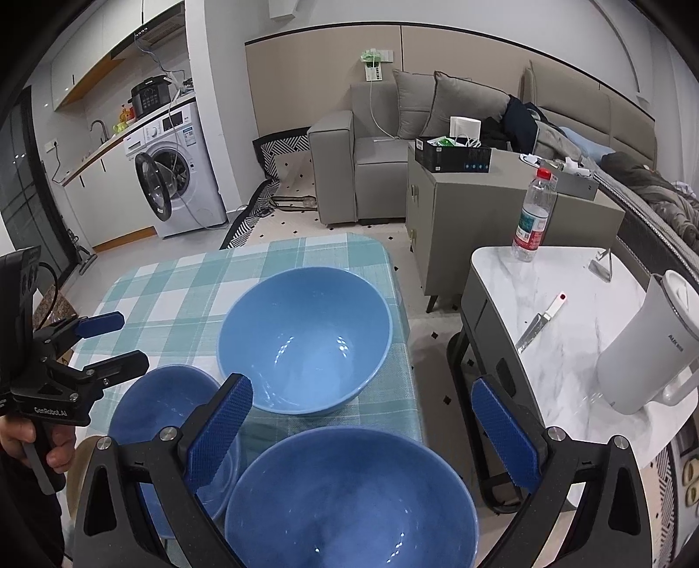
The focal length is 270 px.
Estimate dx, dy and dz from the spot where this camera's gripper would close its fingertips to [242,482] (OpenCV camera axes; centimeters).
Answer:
(-8.5, 8.9, 1.4)

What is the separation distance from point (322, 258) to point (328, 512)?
1.223 ft

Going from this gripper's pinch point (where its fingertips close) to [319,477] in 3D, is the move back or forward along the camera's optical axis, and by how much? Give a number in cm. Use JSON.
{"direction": "forward", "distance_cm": 5.5}

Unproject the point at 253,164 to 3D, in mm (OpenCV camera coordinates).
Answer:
(-739, -939, 1544)

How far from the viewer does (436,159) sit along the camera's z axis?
566 millimetres

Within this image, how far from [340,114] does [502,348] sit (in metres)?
1.495

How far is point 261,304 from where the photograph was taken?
28.1 centimetres

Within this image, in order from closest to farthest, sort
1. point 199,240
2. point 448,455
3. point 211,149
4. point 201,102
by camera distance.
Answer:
1. point 448,455
2. point 201,102
3. point 211,149
4. point 199,240

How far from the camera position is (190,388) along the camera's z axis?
0.214 metres

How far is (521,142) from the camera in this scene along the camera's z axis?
94.9 cm

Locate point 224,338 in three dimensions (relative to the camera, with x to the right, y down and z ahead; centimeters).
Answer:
(-13.4, 3.5, 23.6)

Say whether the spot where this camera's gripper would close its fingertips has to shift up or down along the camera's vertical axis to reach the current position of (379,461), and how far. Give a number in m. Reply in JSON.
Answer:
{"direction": "down", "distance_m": 0.084}

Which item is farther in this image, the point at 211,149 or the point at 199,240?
the point at 199,240

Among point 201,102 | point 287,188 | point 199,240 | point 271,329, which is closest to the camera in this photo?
point 271,329

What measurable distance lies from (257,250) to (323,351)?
11.26 inches

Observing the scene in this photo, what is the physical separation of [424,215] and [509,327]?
42.1cm

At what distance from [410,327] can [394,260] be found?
36.0cm

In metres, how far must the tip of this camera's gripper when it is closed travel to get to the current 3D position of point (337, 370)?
0.160

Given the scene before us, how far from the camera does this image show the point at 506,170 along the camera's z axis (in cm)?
63.0

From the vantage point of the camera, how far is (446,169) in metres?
0.586

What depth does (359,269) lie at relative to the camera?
418mm

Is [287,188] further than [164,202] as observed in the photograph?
Yes

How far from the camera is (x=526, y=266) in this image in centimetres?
53.9

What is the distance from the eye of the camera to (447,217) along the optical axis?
2.012 ft

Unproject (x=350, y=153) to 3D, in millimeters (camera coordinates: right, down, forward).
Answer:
(-50, -650, 1039)

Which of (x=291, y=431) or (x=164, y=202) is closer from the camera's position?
(x=291, y=431)

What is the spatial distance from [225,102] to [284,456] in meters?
1.672
